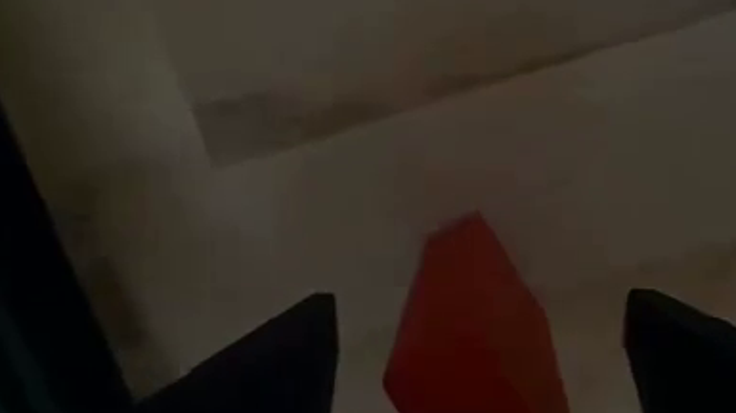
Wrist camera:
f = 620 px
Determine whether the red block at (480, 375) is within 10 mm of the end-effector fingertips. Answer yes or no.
no
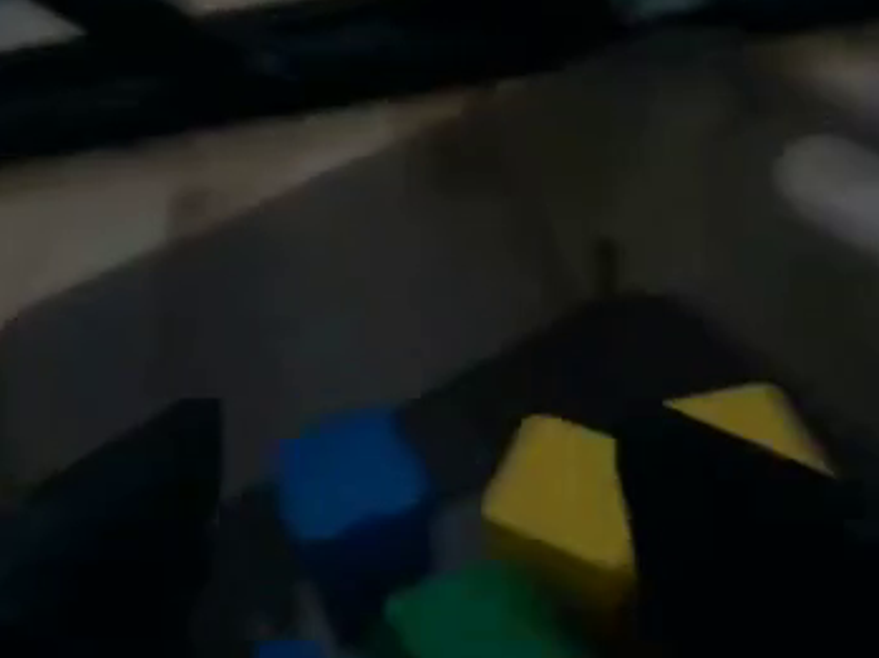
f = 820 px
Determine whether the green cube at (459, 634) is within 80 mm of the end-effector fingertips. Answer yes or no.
yes
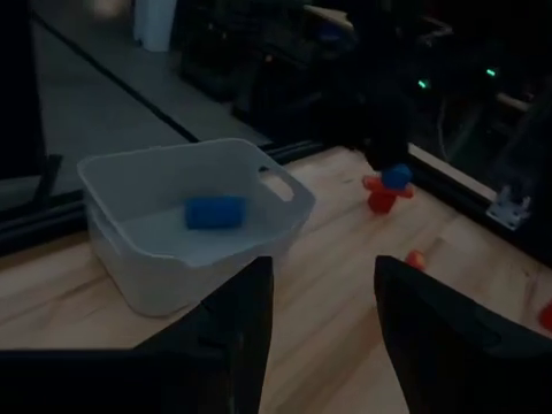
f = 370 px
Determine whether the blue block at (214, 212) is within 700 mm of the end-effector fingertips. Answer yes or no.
yes
